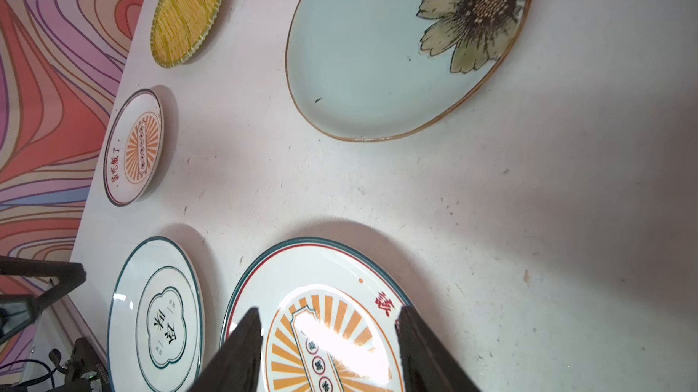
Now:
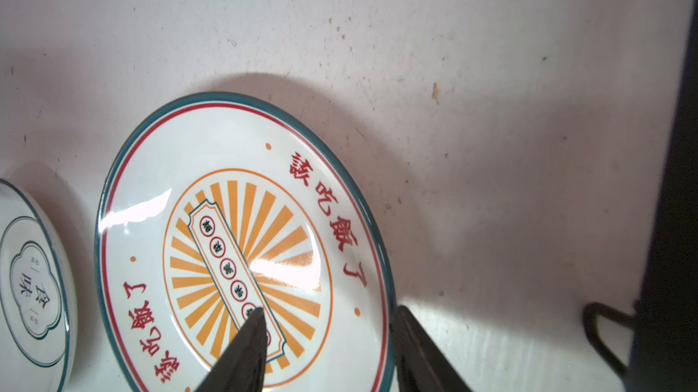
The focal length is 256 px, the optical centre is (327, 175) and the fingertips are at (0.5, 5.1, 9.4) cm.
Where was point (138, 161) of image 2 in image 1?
[265, 268]
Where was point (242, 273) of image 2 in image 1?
[329, 372]
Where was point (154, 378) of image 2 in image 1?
out of view
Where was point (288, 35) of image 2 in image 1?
[406, 199]
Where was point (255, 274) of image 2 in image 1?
[339, 374]
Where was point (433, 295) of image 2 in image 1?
out of view
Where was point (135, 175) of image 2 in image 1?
[260, 277]
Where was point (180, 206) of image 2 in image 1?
[286, 305]
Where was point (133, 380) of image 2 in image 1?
out of view
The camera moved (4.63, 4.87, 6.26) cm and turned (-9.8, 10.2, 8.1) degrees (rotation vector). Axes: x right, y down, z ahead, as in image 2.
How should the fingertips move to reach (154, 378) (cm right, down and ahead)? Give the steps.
Same point in image 1: out of view, so can't triangulate
Depth by eye ≈ 17.4 cm
Right of the camera ≈ -11.8 cm
Down from the camera ≈ 12.9 cm
Offset = (right, down, depth) − fingertips = (-11.8, 12.9, 17.4) − (0.5, 5.1, 9.4) = (-12.3, 7.8, 8.0) cm
Between the fingers? no
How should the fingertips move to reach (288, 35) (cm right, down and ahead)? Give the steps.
Same point in image 1: (406, 199)
Lens distortion: small, but non-square pixels can throw off triangulation
Depth by eye ≈ 14.0 cm
Right of the camera ≈ -2.2 cm
Down from the camera ≈ -7.1 cm
Offset = (right, down, depth) − fingertips = (-2.2, -7.1, 14.0) − (0.5, 5.1, 9.4) = (-2.7, -12.2, 4.6) cm
Between the fingers? no
